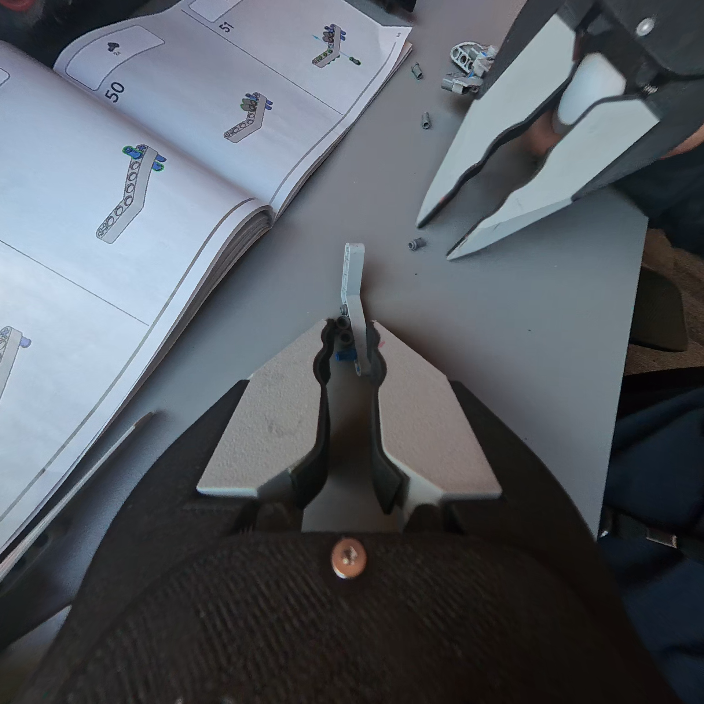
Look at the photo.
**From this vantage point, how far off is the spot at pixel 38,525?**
The depth is 0.098 m.

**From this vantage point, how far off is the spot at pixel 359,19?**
The depth is 0.218 m.

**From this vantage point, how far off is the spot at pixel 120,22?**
The depth is 0.160 m.

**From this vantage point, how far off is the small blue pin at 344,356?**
The depth is 0.146 m.

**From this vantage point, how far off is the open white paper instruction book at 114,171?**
The depth is 0.121 m.

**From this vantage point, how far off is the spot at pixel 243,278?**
The depth is 0.150 m.

